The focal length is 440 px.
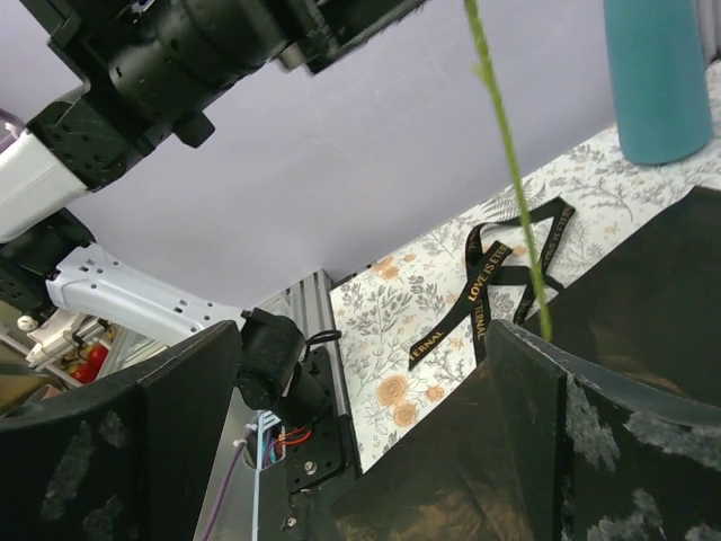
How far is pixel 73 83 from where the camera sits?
0.600m

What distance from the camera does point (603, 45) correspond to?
2.203 ft

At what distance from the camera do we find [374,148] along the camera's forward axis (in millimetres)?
701

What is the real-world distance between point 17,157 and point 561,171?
0.634 meters

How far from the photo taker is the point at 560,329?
1.414 ft

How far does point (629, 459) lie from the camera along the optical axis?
0.070 meters

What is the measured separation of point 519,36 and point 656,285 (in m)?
0.431

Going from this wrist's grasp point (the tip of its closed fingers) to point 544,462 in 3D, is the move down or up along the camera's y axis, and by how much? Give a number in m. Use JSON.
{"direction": "down", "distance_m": 0.025}

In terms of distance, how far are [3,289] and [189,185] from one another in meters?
0.319

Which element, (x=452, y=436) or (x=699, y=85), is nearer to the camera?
(x=452, y=436)

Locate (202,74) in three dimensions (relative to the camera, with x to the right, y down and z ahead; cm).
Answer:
(-8.8, -10.9, 23.7)

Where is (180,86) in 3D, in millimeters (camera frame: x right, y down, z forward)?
(-103, -106, 245)

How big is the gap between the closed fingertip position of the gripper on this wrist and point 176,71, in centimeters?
18.7

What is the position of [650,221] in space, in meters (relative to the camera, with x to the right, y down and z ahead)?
(0.309, -0.058, 0.473)

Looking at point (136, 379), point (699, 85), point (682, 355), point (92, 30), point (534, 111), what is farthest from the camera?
point (534, 111)

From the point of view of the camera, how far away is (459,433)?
41.4cm

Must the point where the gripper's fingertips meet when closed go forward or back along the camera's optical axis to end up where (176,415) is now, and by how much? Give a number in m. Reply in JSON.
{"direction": "back", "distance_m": 0.048}

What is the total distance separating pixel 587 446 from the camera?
0.275 feet

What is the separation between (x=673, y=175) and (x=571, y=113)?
0.801ft

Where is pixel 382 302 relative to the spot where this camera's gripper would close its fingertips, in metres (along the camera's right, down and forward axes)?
(0.027, 0.020, 0.490)

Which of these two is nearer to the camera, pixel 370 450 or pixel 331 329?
pixel 370 450

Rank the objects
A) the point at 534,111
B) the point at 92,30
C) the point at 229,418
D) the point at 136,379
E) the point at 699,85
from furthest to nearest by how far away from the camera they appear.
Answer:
the point at 534,111 > the point at 229,418 > the point at 699,85 > the point at 92,30 > the point at 136,379

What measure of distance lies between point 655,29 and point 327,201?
0.480 meters

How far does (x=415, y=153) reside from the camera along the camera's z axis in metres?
0.715

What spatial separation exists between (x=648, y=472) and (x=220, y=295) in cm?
79.6

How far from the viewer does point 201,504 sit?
4.62 inches
